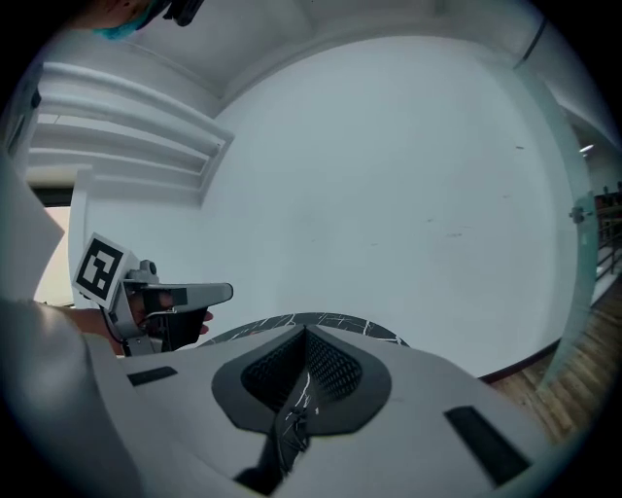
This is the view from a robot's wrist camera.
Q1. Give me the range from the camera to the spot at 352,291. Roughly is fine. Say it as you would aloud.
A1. sixty-four centimetres

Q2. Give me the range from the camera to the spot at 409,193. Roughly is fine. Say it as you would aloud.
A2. fifty-two centimetres

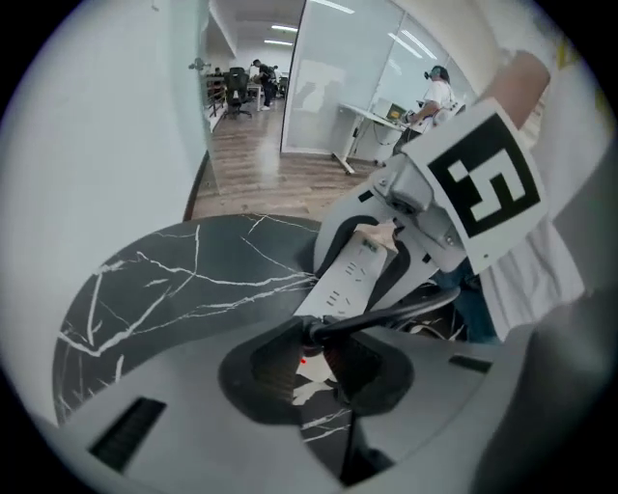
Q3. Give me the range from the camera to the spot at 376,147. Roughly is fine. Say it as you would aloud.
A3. one hundred sixty-two centimetres

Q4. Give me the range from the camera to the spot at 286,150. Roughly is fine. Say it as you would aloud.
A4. one hundred fifty-five centimetres

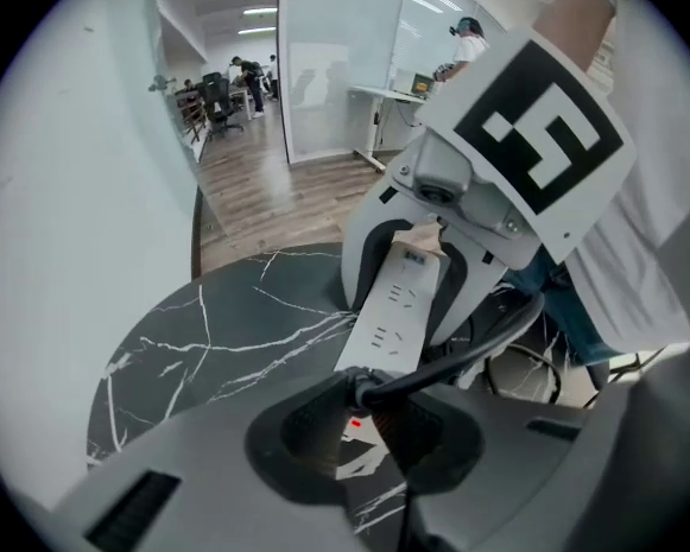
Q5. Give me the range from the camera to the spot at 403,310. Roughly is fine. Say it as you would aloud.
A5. fourteen centimetres

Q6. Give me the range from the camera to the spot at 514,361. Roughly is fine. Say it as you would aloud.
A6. thirteen centimetres

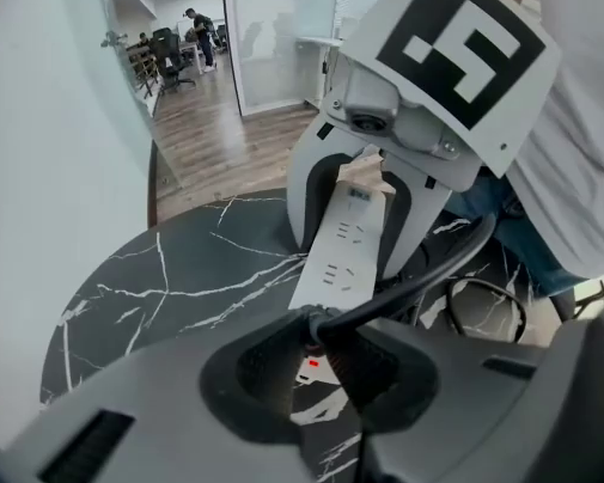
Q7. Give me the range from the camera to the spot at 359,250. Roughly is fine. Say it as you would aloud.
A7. fourteen centimetres

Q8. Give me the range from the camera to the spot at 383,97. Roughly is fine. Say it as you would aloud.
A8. five centimetres

